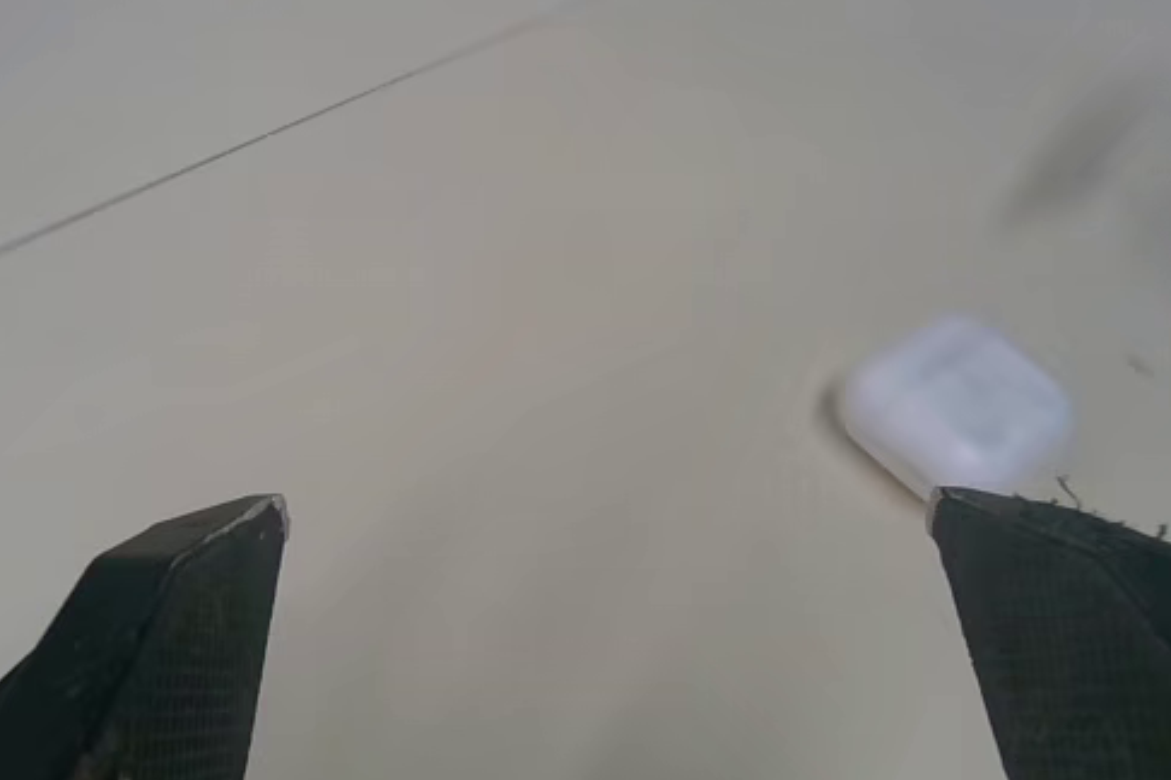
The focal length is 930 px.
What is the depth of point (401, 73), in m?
0.30
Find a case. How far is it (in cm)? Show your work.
Pixel: (957, 403)
Opposite edges: (885, 352), (1033, 478)
Size in the image = √((1033 − 885)² + (478 − 352)²) = 194 px
True size ≈ 4.6 cm
Distance from the camera = focal length × true size / size in the image = 930 × 4.6 / 194 = 22.1 cm
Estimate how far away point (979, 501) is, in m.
0.09
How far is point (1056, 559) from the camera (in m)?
0.08
